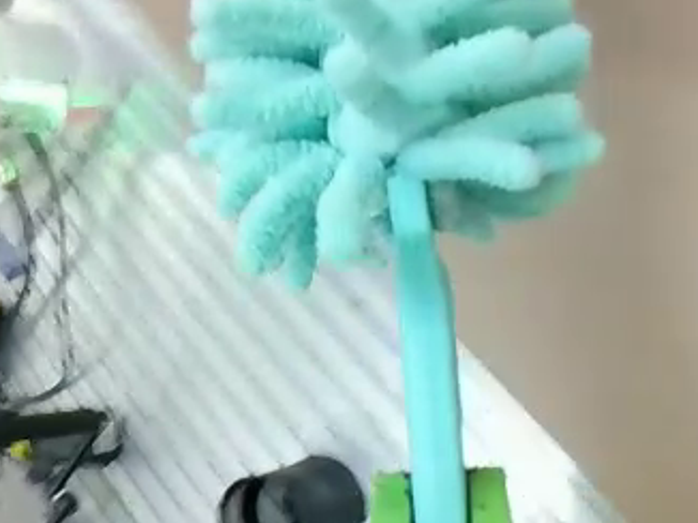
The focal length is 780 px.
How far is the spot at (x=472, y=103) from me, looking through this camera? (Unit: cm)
14.4 centimeters.
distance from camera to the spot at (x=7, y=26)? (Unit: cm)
73.0 centimeters.
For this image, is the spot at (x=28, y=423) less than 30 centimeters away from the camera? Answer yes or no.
No.
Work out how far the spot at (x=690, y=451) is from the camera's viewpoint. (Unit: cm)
37.7 centimeters.
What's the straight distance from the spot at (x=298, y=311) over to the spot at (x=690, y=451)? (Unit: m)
0.352 meters.
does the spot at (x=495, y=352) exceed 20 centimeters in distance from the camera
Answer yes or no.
Yes.
